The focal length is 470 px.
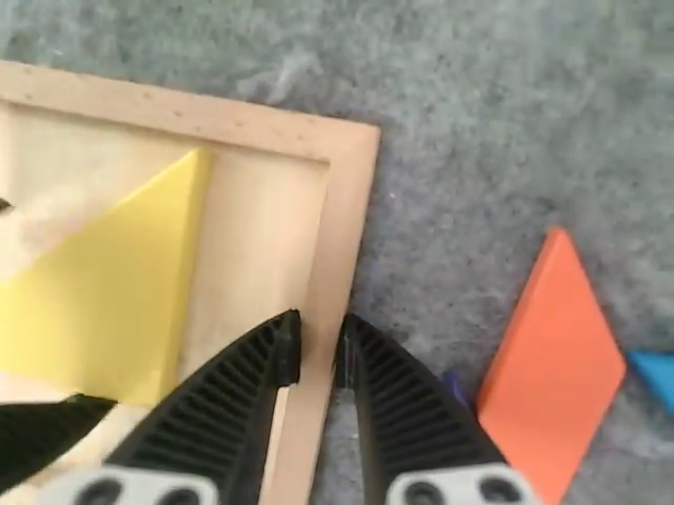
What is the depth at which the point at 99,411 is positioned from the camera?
4.63 inches

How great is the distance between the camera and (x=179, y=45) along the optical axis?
118 millimetres

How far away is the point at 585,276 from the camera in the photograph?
0.105 metres

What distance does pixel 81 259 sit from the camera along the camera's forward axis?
121 millimetres

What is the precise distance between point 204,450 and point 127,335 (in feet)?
0.186

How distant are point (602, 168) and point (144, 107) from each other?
109 mm

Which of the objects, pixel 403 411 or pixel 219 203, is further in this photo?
pixel 219 203

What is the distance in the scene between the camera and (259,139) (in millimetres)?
114

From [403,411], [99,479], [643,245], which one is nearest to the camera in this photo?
[99,479]

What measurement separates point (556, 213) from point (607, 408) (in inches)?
1.94

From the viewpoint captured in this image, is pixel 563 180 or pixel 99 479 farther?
pixel 563 180

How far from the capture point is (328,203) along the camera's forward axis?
112 millimetres

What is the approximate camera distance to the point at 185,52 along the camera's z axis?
118mm

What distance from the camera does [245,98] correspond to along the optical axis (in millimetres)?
117

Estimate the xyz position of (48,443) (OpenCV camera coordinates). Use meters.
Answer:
(-0.062, 0.040, 0.099)

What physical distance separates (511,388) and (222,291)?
0.246ft

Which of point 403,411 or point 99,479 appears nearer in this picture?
point 99,479

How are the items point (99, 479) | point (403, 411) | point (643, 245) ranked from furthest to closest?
point (643, 245) → point (403, 411) → point (99, 479)

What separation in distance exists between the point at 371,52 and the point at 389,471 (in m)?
0.090

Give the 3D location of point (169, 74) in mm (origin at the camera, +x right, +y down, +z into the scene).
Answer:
(-45, -45, 119)

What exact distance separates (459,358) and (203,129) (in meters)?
0.084

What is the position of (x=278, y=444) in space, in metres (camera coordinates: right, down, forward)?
(-0.019, 0.052, 0.130)

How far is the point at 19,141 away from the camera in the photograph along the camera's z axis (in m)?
0.127
